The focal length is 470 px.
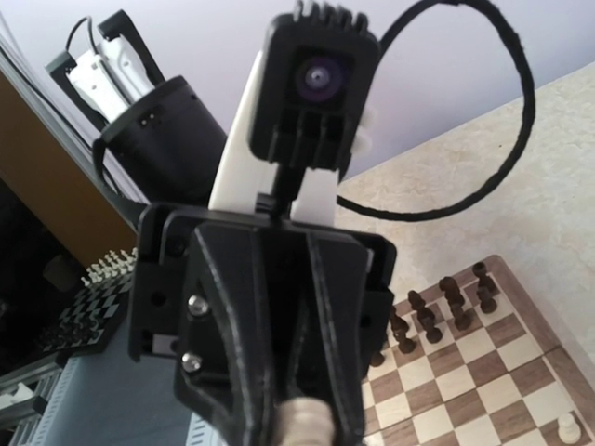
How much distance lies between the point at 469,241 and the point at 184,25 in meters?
0.547

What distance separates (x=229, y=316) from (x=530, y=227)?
0.492 meters

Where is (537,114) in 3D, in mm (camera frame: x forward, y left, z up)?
(676, -379, 168)

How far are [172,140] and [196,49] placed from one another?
1.924 ft

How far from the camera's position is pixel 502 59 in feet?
2.439

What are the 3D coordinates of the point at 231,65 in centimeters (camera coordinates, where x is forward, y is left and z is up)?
(76.4, 10.3, 26.3)

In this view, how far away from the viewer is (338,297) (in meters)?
0.137

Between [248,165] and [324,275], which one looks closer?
[324,275]

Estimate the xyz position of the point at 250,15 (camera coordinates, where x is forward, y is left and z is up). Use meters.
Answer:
(0.715, 0.067, 0.330)

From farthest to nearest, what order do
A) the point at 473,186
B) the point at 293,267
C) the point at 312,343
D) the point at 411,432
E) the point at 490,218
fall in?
1. the point at 473,186
2. the point at 490,218
3. the point at 411,432
4. the point at 293,267
5. the point at 312,343

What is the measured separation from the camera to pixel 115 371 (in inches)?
29.32

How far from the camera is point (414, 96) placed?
787mm

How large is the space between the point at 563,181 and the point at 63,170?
1454 millimetres

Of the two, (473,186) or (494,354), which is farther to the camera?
(473,186)

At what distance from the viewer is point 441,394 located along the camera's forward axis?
0.393 meters

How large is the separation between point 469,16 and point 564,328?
0.533m

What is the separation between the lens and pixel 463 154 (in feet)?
2.314

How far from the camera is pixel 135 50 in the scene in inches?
16.32

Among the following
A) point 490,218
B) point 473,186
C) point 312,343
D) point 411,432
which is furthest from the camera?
point 473,186

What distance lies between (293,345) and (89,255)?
170.3 centimetres

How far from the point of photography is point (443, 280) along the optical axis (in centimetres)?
44.4

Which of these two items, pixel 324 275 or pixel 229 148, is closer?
pixel 324 275

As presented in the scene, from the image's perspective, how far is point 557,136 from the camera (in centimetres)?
61.1
